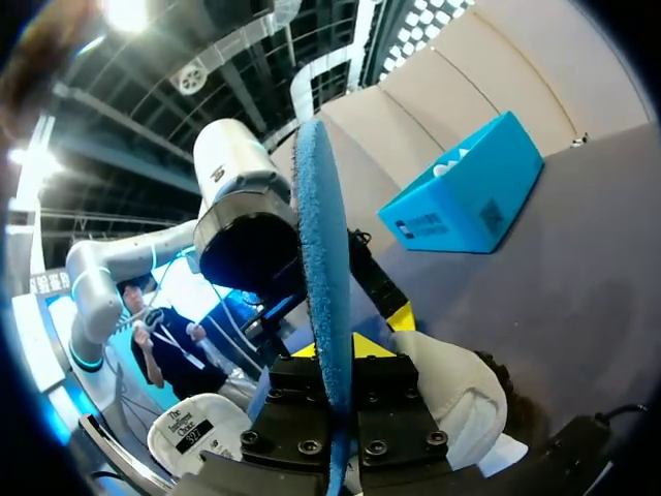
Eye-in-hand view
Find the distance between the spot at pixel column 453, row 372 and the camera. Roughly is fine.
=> 8 centimetres
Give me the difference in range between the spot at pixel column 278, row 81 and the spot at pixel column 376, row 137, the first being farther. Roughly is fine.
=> 225 centimetres
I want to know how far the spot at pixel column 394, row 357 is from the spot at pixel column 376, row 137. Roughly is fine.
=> 193 centimetres
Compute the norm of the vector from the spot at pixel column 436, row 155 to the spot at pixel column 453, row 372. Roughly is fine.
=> 222 centimetres
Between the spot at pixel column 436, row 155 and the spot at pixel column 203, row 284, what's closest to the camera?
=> the spot at pixel column 203, row 284
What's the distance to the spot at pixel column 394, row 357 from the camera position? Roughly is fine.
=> 8 centimetres
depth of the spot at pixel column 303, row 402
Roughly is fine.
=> 6 centimetres
